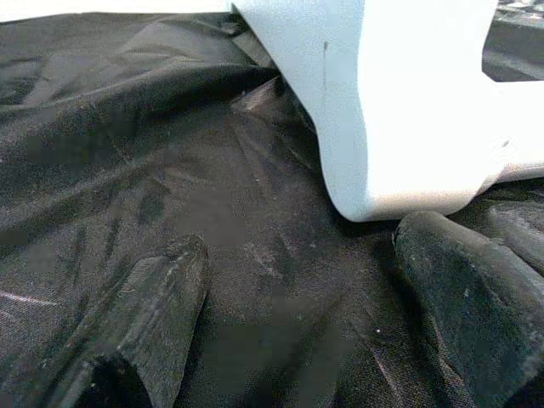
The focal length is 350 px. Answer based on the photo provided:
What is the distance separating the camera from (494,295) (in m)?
0.061

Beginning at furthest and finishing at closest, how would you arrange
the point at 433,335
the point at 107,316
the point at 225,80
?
1. the point at 225,80
2. the point at 433,335
3. the point at 107,316

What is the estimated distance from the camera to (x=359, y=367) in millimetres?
87

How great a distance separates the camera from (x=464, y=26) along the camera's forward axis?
0.092 meters

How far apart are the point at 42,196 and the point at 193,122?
0.072 meters

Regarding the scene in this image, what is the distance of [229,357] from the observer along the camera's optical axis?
0.294 ft

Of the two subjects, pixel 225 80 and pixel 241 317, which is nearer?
pixel 241 317

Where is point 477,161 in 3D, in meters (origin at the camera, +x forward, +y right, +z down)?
(0.100, 0.059, -0.012)

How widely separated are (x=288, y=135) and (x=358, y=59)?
74 mm

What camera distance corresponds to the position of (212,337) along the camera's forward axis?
0.309 ft

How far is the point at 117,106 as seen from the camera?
156mm

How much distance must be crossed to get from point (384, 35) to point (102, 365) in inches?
3.90

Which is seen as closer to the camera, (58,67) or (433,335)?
(433,335)

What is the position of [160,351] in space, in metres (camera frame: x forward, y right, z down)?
(0.066, -0.022, 0.028)

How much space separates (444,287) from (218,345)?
0.058m

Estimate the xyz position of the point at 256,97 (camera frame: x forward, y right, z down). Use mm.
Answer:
(188, -10, -57)

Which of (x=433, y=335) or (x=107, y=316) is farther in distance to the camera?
(x=433, y=335)

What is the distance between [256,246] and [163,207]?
41 millimetres

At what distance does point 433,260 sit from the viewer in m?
0.082

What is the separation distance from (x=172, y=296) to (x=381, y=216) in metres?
0.067

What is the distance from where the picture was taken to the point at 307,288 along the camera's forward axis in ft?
0.349

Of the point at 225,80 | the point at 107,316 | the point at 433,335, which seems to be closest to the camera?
the point at 107,316

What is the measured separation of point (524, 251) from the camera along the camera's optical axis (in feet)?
0.360
